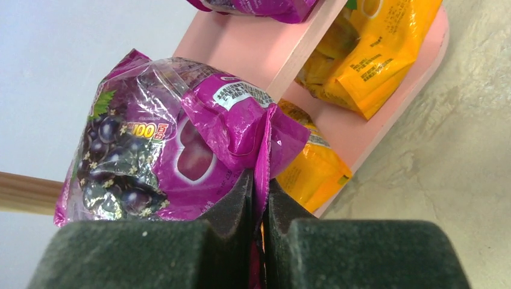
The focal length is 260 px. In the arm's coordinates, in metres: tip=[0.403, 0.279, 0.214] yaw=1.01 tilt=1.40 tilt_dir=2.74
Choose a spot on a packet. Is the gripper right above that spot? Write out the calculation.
Packet: pixel (316, 174)
Where the gripper would land: (257, 175)
Gap right in the picture ~ -0.035 m (measured in the arm's xy plane; from this camera angle, the point appears right of the landing spot)
Gap up in the picture ~ 0.043 m
Picture right, in the arm's axes = (cos(yaw), sin(yaw)) = (cos(1.01), sin(1.01)) = (0.532, 0.847)
Picture up, in the arm's axes = (-sin(yaw), cos(yaw)) = (-0.847, 0.532)
Move = gap right * picture right + gap up * picture up = -0.035 * (0.532, 0.847) + 0.043 * (-0.847, 0.532) = (-0.055, -0.007) m
New position = tip + move = (0.403, 0.279) + (-0.055, -0.007) = (0.348, 0.272) m
Length of the move = sqrt((-0.055)**2 + (-0.007)**2) = 0.055 m
Lined up (within 0.02 m)? 0.055 >= 0.02, so no
